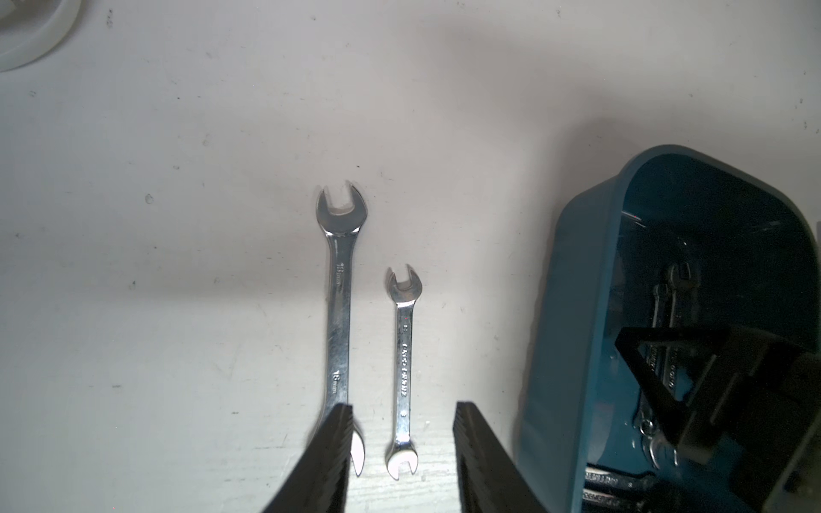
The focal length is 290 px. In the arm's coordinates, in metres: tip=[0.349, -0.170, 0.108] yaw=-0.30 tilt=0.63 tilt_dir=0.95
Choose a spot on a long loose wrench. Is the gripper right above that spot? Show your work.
Long loose wrench: at (338, 311)
Going straight down, the gripper lands at: (374, 353)
Offset right in the picture ≈ -0.024 m
Offset up in the picture ≈ 0.026 m
Picture right, in the arm's axes = (cos(yaw), sin(yaw)) = (cos(-0.30), sin(-0.30)) = (0.955, -0.296)
Picture up, in the arm's axes = (-sin(yaw), cos(yaw)) = (0.296, 0.955)
Move = offset right × picture right + offset up × picture up = -0.024 × (0.955, -0.296) + 0.026 × (0.296, 0.955) = (-0.015, 0.032) m
New position = tip + move = (0.349, -0.170) + (-0.015, 0.032) = (0.334, -0.138) m
Distance to move = √((-0.015)² + 0.032²) = 0.035 m
Lined up (within 0.02 m)? 0.035 ≥ 0.02, so no
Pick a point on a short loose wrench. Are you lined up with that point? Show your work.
Short loose wrench: at (404, 355)
Going straight down, the gripper lands at: (374, 353)
Offset right in the picture ≈ 0.021 m
Offset up in the picture ≈ -0.002 m
Picture right, in the arm's axes = (cos(yaw), sin(yaw)) = (cos(-0.30), sin(-0.30)) = (0.955, -0.296)
Picture up, in the arm's axes = (-sin(yaw), cos(yaw)) = (0.296, 0.955)
Move = offset right × picture right + offset up × picture up = 0.021 × (0.955, -0.296) + (-0.002) × (0.296, 0.955) = (0.019, -0.008) m
New position = tip + move = (0.349, -0.170) + (0.019, -0.008) = (0.368, -0.178) m
Distance to move = √(0.019² + (-0.008)²) = 0.021 m
Lined up (within 0.02 m)? 0.021 ≥ 0.02, so no
